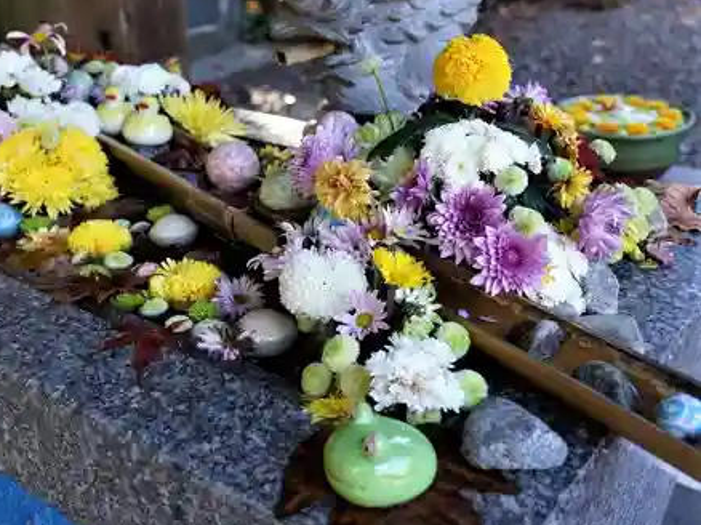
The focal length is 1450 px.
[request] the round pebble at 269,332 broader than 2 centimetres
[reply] yep
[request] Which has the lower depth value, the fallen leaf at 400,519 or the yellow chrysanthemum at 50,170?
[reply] the fallen leaf
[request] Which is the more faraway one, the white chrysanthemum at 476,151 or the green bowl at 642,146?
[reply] the green bowl
